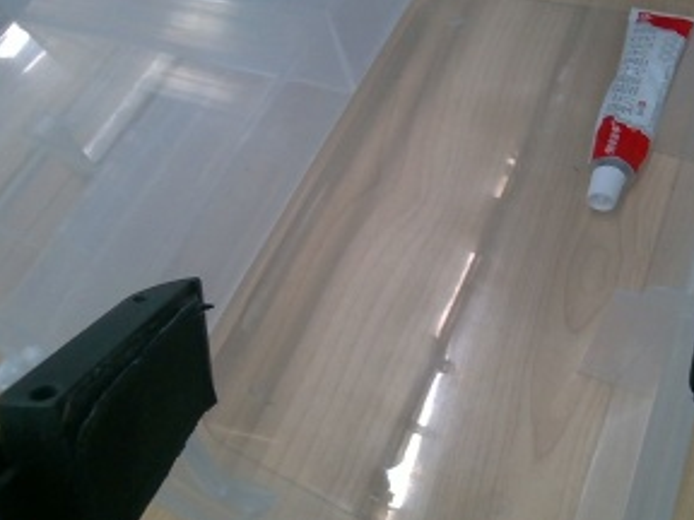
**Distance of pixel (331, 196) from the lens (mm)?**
Approx. 293mm

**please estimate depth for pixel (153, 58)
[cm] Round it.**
Approx. 38cm

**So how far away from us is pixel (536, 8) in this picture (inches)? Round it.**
Approx. 12in

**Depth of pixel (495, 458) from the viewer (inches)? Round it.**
Approx. 8in

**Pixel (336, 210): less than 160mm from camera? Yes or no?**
No

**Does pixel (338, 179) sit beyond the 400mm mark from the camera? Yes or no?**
No

